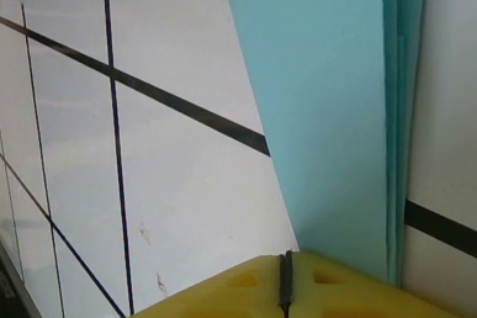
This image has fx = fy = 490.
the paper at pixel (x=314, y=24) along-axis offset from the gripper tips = 1.0 centimeters
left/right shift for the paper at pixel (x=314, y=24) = Right: 0.4 centimeters
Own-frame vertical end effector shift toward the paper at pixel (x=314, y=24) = Up
